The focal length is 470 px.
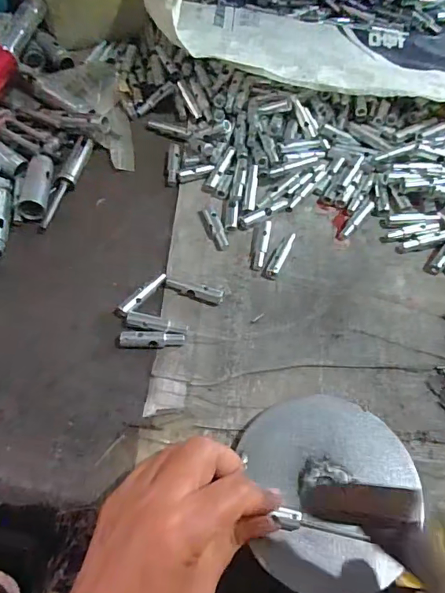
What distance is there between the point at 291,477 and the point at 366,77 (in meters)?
0.41

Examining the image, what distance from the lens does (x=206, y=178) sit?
18.67 inches

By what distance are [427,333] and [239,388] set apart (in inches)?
6.55

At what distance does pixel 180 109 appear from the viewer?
20.82 inches

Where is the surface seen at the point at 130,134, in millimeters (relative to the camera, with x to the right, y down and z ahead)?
(-100, -176, 513)

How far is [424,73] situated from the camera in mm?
527

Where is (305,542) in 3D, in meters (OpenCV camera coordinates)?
(0.053, 0.156, 0.300)

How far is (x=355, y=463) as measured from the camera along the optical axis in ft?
1.07

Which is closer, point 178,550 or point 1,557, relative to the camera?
point 178,550

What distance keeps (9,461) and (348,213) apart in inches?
14.18

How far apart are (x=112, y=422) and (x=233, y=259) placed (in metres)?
0.18

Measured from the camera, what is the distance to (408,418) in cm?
35.0

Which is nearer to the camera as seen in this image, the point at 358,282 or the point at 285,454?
the point at 285,454

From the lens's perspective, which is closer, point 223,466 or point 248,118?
point 223,466

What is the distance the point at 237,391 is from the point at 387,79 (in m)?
0.37

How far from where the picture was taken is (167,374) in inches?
14.48

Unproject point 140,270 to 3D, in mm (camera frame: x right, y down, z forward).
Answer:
(-73, -24, 421)

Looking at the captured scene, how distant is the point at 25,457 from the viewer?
0.33 meters

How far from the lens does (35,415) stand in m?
0.35

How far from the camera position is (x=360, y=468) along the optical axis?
0.32 metres

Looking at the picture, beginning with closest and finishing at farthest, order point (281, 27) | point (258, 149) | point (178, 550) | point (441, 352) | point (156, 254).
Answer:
1. point (178, 550)
2. point (441, 352)
3. point (156, 254)
4. point (258, 149)
5. point (281, 27)

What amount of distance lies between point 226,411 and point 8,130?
35.3 cm

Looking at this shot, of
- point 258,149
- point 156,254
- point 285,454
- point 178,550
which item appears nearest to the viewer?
point 178,550
